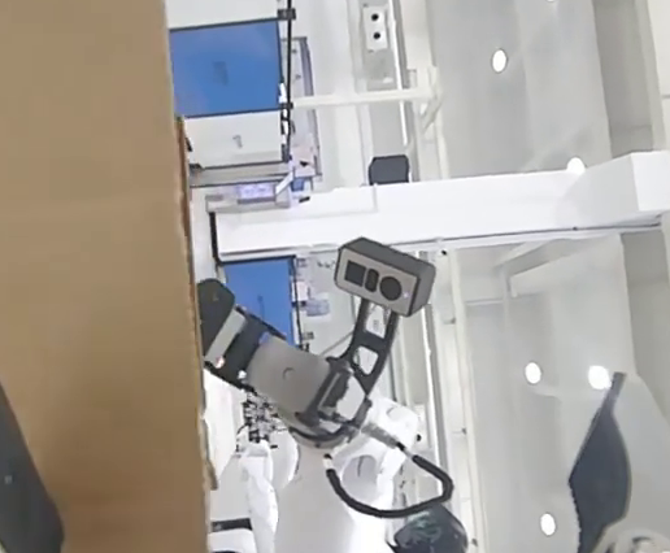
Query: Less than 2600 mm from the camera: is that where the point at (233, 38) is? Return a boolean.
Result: false
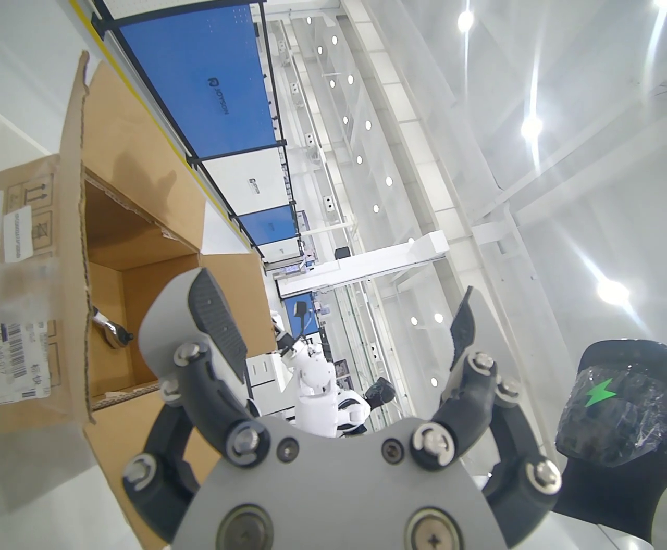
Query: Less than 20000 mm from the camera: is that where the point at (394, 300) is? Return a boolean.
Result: true
